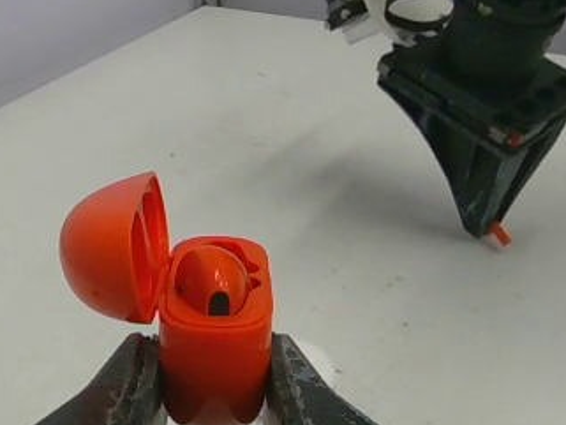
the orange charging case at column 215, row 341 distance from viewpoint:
0.115 meters.
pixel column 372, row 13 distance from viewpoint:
0.442 meters.
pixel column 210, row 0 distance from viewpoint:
0.958 meters.
